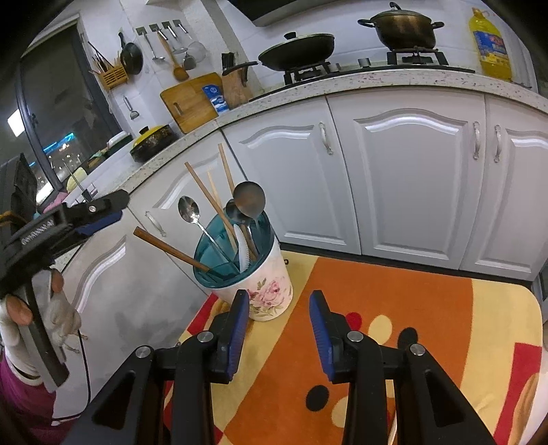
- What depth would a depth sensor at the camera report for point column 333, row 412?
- 17.6 cm.
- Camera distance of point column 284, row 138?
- 64.3 cm.
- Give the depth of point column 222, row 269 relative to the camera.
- 30.2 cm.
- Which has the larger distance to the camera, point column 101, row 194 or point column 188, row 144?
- Point column 101, row 194.
